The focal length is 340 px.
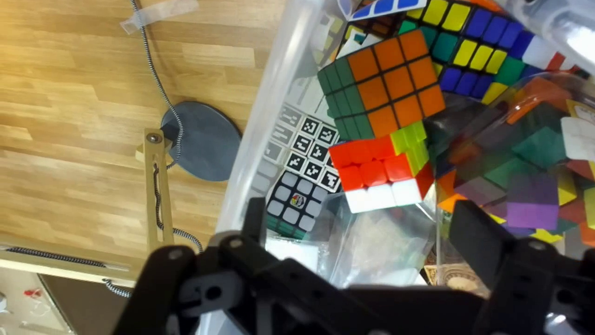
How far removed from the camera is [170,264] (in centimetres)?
10.0

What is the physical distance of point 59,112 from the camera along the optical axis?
2.041ft

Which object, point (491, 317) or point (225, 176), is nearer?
point (491, 317)

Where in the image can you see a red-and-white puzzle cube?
(377,170)

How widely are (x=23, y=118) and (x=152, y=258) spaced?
743 mm

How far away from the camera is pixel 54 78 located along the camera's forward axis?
0.576 m

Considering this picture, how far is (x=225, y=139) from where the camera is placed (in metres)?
0.556

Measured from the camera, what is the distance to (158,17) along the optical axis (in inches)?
18.25

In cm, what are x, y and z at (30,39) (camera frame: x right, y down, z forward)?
(-42.2, -20.6, 54.0)

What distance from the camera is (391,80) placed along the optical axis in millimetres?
239

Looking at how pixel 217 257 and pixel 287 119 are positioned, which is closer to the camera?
pixel 217 257

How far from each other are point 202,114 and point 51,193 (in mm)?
501

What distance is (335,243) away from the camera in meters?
0.393

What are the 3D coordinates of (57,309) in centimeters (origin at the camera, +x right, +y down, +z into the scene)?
(-78.6, 46.0, 111.8)

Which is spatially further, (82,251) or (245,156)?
(82,251)

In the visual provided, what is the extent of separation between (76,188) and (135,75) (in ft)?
1.215

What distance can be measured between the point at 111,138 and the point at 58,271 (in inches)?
13.09

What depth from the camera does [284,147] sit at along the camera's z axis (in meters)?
0.347
